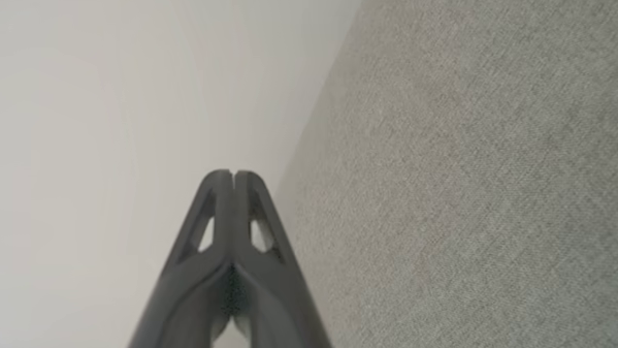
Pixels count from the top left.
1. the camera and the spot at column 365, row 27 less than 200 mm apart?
No
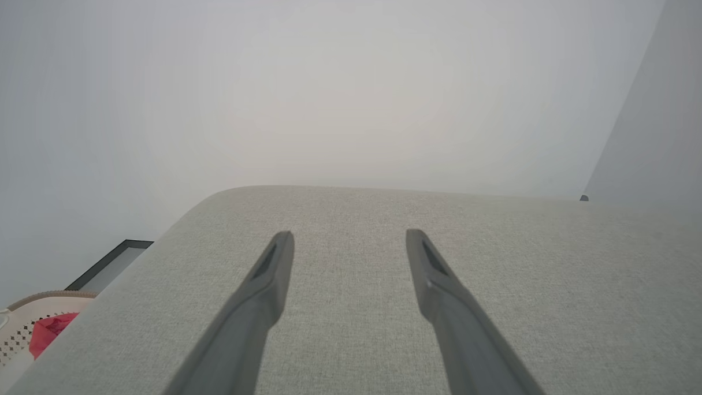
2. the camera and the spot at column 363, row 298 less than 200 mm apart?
No
